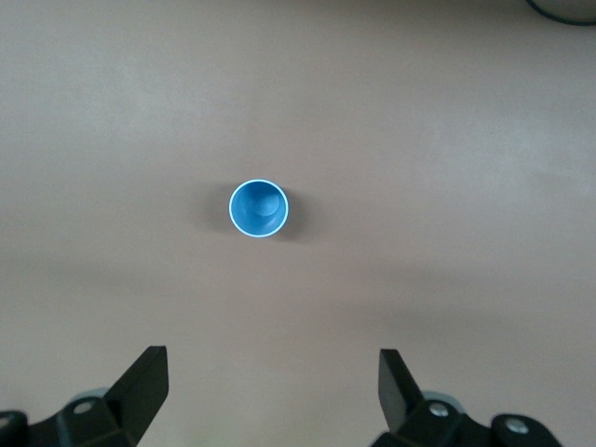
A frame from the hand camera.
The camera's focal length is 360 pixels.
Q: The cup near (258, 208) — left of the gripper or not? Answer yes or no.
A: Yes
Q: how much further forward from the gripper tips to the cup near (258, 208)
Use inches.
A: Looks like 16.8 inches.
